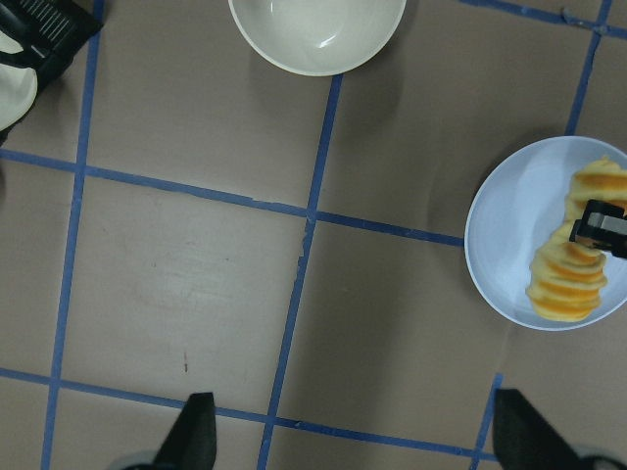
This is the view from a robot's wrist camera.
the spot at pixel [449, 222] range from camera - 18.7in
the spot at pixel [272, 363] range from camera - 19.6in
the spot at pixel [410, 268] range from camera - 19.0in
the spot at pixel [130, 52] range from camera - 17.4in
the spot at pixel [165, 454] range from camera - 4.4in
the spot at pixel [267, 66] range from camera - 17.5in
